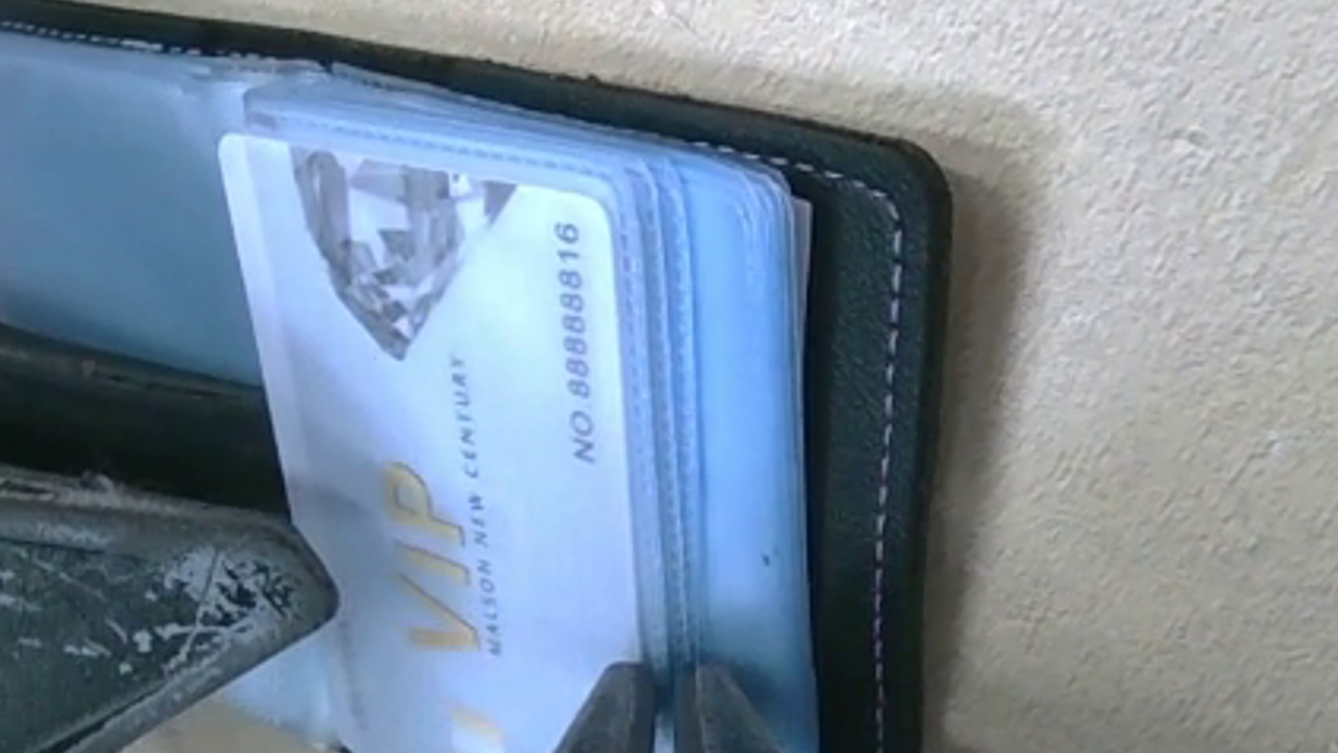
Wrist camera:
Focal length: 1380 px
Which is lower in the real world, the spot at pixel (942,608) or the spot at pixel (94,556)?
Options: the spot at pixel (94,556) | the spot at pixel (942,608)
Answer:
the spot at pixel (942,608)
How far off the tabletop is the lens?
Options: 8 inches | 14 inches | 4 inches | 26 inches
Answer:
4 inches
